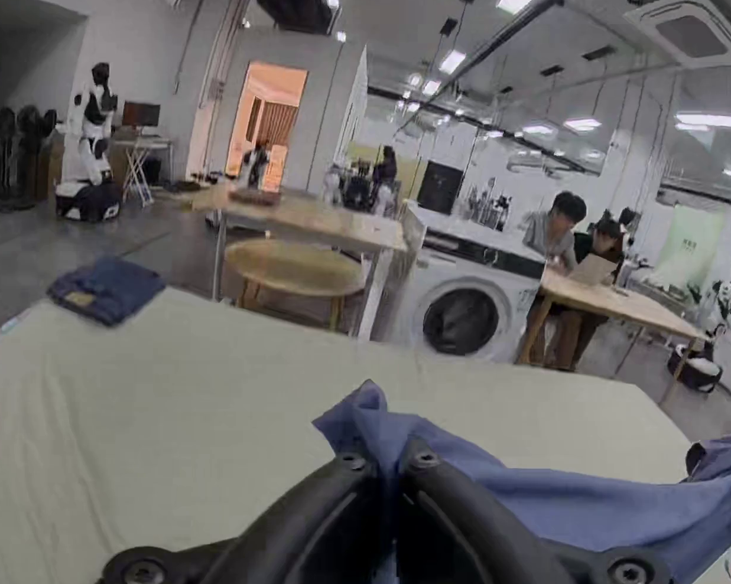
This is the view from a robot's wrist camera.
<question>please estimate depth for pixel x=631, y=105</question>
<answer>~4.56 meters.</answer>
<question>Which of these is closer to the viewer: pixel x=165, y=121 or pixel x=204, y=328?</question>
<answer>Pixel x=204, y=328.</answer>
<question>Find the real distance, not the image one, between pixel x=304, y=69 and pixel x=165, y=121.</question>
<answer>~2.56 meters.</answer>
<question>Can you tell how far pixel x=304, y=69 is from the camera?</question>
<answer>~5.06 meters.</answer>
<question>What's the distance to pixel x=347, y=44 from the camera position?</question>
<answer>~4.93 meters.</answer>
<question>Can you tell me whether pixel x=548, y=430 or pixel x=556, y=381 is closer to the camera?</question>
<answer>Pixel x=548, y=430.</answer>
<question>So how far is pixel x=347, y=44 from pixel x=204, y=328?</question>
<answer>~6.12 meters.</answer>
